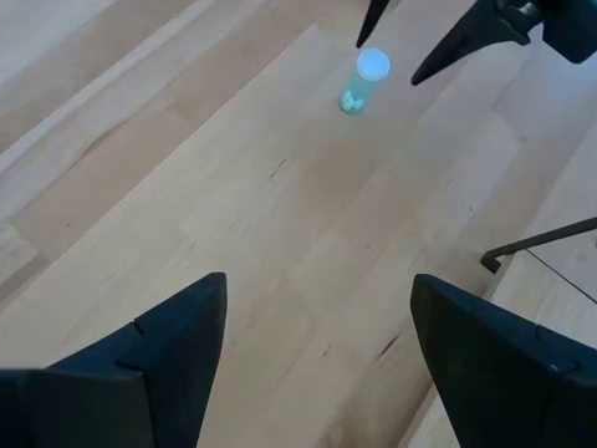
[request] Check if the spot at pixel <360, 182> is closer to camera than the spot at pixel <45, 264>. (Y/N)
[reply] N.
[request] I'd like the distance from the camera to the spot at pixel <97, 312>. Use millimetres. A rough figure will do.
[reply] 292mm.
[request] What's the distance between the spot at pixel <45, 173> and the spot at pixel <45, 264>? Use millimetres. A rough figure will do.
[reply] 74mm.
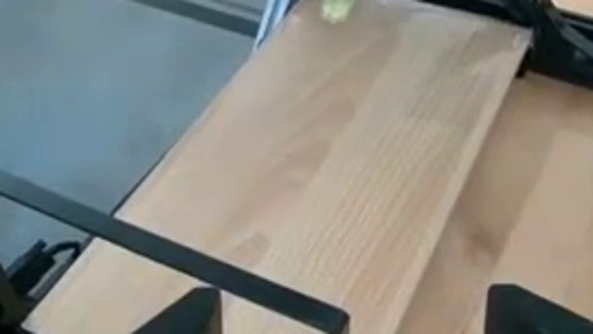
[request] Check if the spot at pixel <14, 49> is closer to camera than the spot at pixel <561, 194>. (Y/N)
[reply] N.
[request] I'd like the distance from the camera to the spot at pixel <323, 262>. Use millimetres. A rough figure will do.
[reply] 433mm.
[request] What's the distance between the spot at pixel <561, 194> and the spot at pixel <137, 192>? Use millimetres. A rough figure will do.
[reply] 308mm.
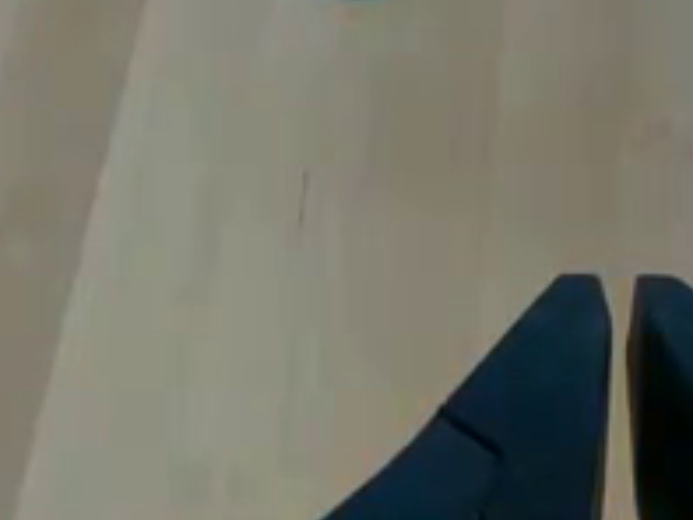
[request] I'd like the distance from the camera to the spot at pixel <434, 402>. Use millimetres. A rough figure will do.
[reply] 389mm.
[request] What's the distance between the spot at pixel <40, 353> and the spot at pixel <434, 402>? Use millimetres. A rough figure will do.
[reply] 135mm.
